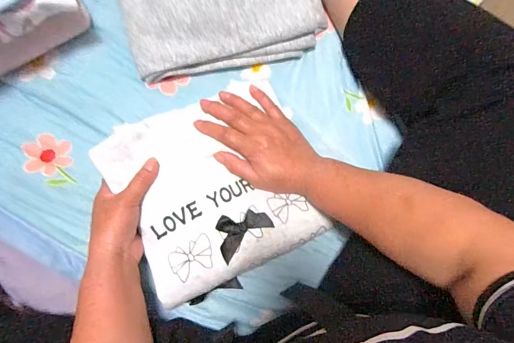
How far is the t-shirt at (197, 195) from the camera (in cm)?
43.5
